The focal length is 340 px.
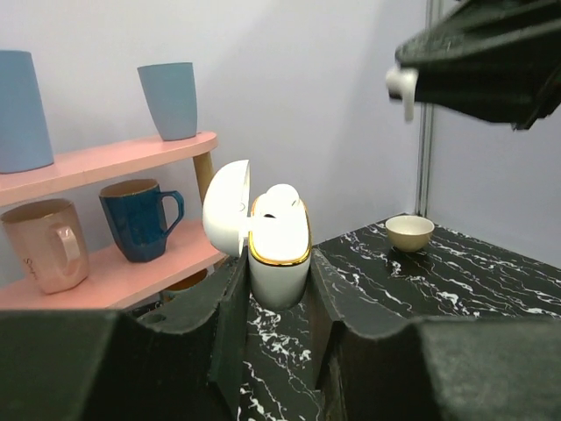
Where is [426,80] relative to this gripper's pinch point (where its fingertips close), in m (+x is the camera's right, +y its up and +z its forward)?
(0.085, 0.096, 0.046)

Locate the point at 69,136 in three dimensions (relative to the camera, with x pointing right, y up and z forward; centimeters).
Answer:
(-36.6, 13.4, 58.4)

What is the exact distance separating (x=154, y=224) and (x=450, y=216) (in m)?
0.858

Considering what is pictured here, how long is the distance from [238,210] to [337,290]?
0.137ft

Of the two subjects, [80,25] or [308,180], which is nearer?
[80,25]

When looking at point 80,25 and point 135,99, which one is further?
point 135,99

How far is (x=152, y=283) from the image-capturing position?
1.491ft

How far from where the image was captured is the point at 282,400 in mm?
494

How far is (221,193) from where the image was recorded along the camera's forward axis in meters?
0.118

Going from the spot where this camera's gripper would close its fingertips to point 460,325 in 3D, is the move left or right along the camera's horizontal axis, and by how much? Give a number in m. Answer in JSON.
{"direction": "right", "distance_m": 0.020}

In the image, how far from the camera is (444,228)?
94.9 cm

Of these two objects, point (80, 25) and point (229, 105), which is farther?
point (229, 105)

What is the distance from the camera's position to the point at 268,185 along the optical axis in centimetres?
80.9

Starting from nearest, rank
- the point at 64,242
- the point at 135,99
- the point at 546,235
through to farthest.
1. the point at 64,242
2. the point at 135,99
3. the point at 546,235

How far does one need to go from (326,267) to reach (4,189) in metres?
0.353

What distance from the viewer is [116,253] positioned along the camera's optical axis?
0.551 m

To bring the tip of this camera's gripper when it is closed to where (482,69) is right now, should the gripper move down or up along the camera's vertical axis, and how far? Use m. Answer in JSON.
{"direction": "up", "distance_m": 0.094}

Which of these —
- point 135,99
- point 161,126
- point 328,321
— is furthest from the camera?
point 135,99

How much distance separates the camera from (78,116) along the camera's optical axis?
58.0 cm

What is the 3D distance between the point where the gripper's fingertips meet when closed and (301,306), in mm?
567

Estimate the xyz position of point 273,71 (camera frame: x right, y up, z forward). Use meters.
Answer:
(-0.019, 0.304, 0.729)

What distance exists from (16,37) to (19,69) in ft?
0.689

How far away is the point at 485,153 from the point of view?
870mm

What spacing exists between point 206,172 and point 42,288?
0.922 ft

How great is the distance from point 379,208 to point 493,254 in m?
0.325

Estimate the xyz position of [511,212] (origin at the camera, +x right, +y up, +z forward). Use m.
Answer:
(0.575, 0.003, 0.846)

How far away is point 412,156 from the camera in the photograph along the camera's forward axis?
102.3cm
